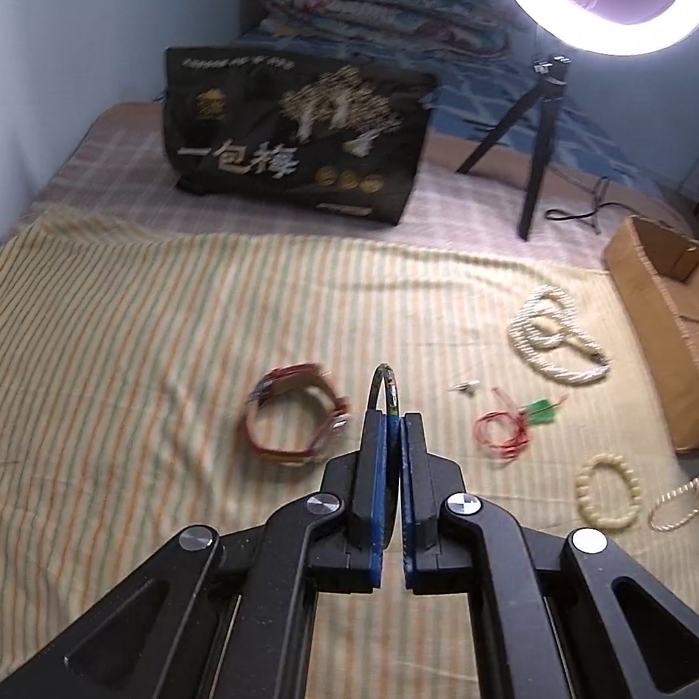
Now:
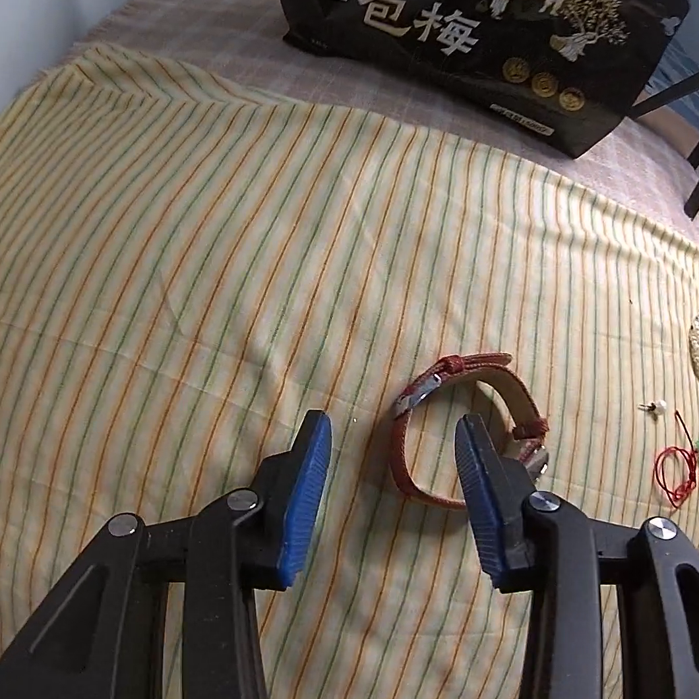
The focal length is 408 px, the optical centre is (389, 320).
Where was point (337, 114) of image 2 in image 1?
[209, 239]
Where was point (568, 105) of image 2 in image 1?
[370, 189]
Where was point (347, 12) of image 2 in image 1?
[209, 162]
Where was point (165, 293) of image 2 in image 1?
[117, 361]
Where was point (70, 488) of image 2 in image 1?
[67, 479]
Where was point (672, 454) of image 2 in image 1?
[495, 418]
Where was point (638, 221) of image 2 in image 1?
[448, 257]
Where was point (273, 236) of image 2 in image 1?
[175, 322]
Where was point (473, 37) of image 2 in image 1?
[293, 160]
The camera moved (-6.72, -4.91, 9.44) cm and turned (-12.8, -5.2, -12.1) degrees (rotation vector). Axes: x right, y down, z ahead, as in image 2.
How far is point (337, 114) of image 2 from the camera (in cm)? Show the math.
In image 1: (209, 239)
Lens distortion: too large to triangulate
Depth ≈ 19.5 cm
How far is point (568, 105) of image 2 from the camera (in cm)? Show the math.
In image 1: (370, 189)
Lens distortion: too large to triangulate
Depth ≈ 21.6 cm
